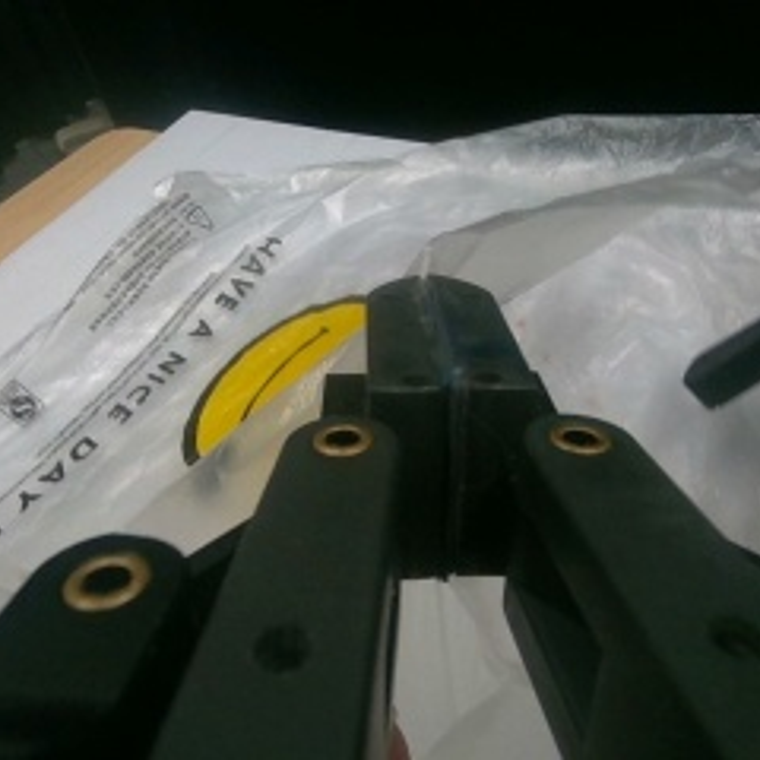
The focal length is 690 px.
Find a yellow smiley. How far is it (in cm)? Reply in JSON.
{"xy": [270, 372], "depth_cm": 32.5}
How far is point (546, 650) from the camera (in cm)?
7.7
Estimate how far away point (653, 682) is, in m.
0.051
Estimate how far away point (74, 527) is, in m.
0.280
